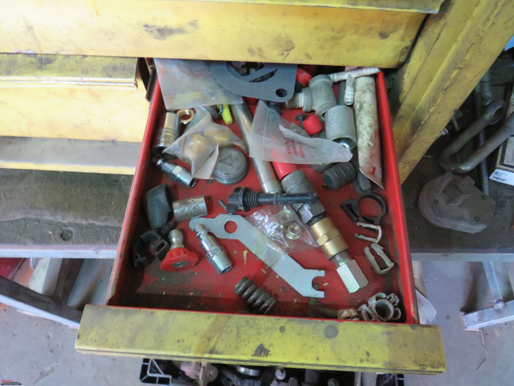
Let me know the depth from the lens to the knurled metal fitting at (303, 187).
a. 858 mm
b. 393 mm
b. 393 mm
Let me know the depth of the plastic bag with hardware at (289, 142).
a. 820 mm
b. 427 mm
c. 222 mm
b. 427 mm
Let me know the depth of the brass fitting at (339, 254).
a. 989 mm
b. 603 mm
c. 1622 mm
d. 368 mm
d. 368 mm
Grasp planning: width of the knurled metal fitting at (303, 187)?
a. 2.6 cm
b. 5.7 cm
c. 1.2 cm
a. 2.6 cm
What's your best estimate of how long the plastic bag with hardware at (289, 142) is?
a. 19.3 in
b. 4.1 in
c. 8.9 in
b. 4.1 in
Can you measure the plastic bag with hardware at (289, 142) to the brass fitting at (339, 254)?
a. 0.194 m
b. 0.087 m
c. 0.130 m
c. 0.130 m
